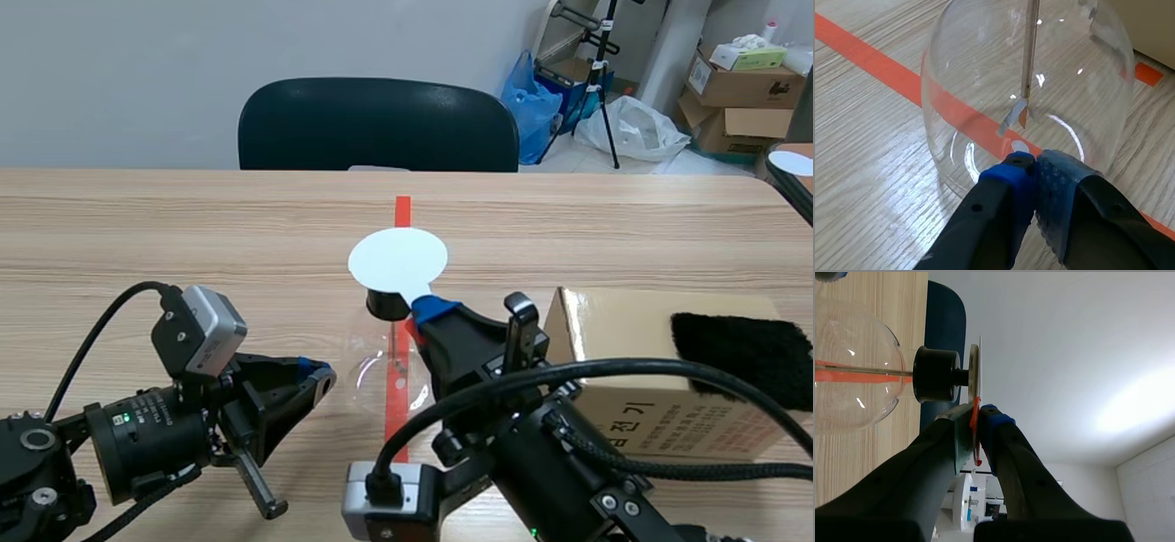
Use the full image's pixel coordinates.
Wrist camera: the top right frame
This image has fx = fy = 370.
measured distance the point at <1130, 144> to the electroscope flask at pixel <1027, 100>: 10.7 centimeters
measured distance the point at <1142, 37> to the point at <1025, 166>: 19.1 centimeters
measured distance the point at <999, 185> to the point at <1124, 239>: 3.6 centimeters
measured distance the point at <1112, 222> to the point at <1159, 9>: 20.6 centimeters
sensor-to-electroscope flask at pixel <1027, 100> distance: 13.5 centimeters
estimated depth of the point at <1130, 144>: 21.7 centimeters
